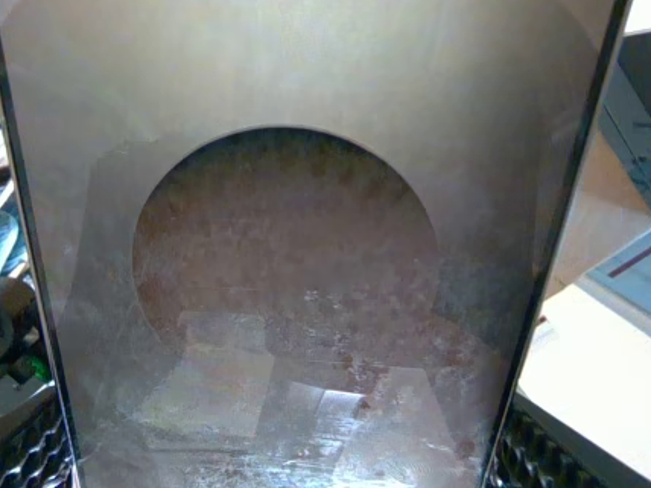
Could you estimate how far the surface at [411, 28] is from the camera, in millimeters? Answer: Roughly 62 millimeters.
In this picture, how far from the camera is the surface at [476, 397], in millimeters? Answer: Roughly 86 millimeters.
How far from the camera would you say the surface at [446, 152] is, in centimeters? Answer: Roughly 6.9 centimeters.
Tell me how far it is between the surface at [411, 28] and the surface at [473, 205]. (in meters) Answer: Roughly 0.026 meters.
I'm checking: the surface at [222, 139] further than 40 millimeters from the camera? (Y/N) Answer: Y.
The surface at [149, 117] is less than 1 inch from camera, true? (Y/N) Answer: N.
